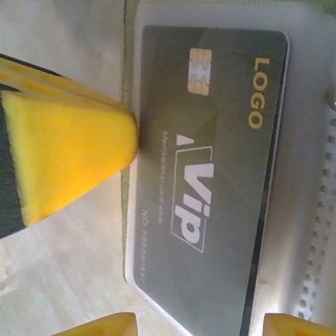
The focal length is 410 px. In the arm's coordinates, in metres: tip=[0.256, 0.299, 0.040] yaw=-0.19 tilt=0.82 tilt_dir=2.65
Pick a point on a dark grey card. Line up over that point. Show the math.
Dark grey card: at (208, 184)
Where the gripper would land: (245, 307)
Error right in the picture: about -0.013 m
Error up in the picture: about 0.030 m
Picture right, in the arm's axes = (cos(yaw), sin(yaw)) = (cos(-0.19), sin(-0.19)) = (0.982, -0.189)
Picture up, in the arm's axes = (-sin(yaw), cos(yaw)) = (0.189, 0.982)
Move = error right * picture right + error up * picture up = -0.013 * (0.982, -0.189) + 0.030 * (0.189, 0.982) = (-0.007, 0.032) m
New position = tip + move = (0.256, 0.299) + (-0.007, 0.032) = (0.249, 0.331) m
Distance to move = sqrt((-0.007)^2 + 0.032^2) = 0.033 m
Lined up to begin with (within 0.02 m)? 0.033 >= 0.02, so no
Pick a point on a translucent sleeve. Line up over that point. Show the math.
Translucent sleeve: at (324, 163)
Where the gripper would land: (245, 307)
Error right in the picture: about 0.014 m
Error up in the picture: about 0.038 m
Picture right, in the arm's axes = (cos(yaw), sin(yaw)) = (cos(-0.19), sin(-0.19)) = (0.982, -0.189)
Picture up, in the arm's axes = (-sin(yaw), cos(yaw)) = (0.189, 0.982)
Move = error right * picture right + error up * picture up = 0.014 * (0.982, -0.189) + 0.038 * (0.189, 0.982) = (0.021, 0.035) m
New position = tip + move = (0.256, 0.299) + (0.021, 0.035) = (0.277, 0.334) m
Distance to move = sqrt(0.021^2 + 0.035^2) = 0.041 m
Lined up to begin with (within 0.02 m)? 0.041 >= 0.02, so no
